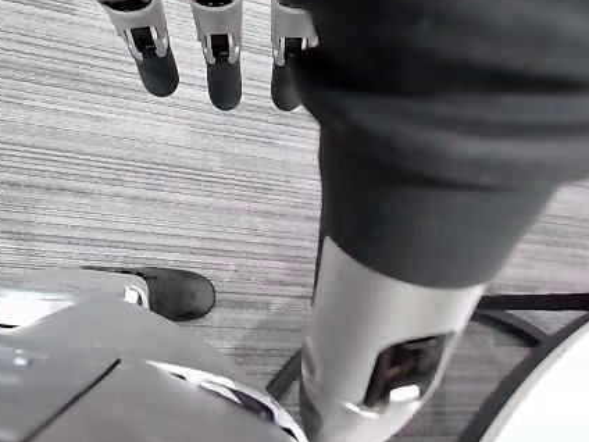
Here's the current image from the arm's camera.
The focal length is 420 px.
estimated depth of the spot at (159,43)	15.9 centimetres
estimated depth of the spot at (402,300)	7.1 centimetres
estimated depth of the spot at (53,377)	9.7 centimetres
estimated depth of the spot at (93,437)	7.9 centimetres
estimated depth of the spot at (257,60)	64.6 centimetres
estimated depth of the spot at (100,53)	56.4 centimetres
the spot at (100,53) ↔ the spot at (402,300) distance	62.2 centimetres
